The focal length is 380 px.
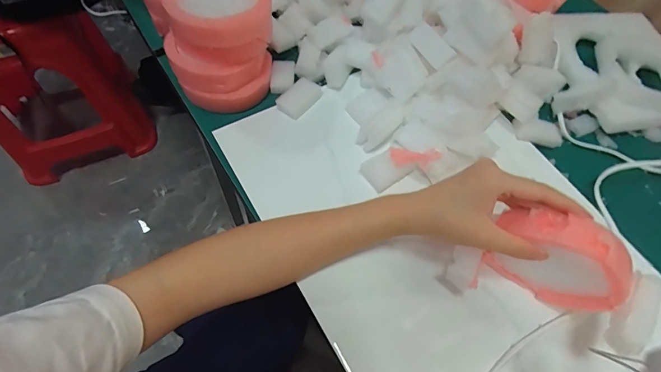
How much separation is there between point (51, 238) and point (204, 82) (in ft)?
3.50

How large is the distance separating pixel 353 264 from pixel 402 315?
60 millimetres

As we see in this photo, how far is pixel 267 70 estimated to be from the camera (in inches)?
16.82

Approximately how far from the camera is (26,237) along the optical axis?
43.63 inches

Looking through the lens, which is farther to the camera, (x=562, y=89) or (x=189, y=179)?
(x=189, y=179)

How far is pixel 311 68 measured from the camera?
17.11 inches

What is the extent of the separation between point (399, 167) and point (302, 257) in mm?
134

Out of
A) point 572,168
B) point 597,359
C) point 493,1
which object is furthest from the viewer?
point 572,168

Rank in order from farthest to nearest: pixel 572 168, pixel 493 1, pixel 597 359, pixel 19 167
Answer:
pixel 19 167 → pixel 572 168 → pixel 493 1 → pixel 597 359

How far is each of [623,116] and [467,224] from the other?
292 millimetres

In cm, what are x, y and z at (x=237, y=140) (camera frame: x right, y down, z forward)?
(-10.1, -5.0, 41.2)

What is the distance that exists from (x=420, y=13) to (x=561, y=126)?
207mm

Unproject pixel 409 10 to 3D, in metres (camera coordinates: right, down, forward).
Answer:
(0.087, -0.194, 0.418)

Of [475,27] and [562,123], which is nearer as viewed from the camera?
[475,27]

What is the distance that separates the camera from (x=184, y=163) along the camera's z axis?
1217 millimetres

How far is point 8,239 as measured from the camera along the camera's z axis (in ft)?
3.63

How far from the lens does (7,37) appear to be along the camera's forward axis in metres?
0.85

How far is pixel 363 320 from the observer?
1.067 ft

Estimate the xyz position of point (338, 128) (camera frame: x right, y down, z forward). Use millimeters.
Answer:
(9, -63, 412)

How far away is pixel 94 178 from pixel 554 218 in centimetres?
128.7

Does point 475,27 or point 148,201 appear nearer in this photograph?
point 475,27

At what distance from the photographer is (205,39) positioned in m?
0.35

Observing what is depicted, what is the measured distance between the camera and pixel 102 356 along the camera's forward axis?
236 millimetres
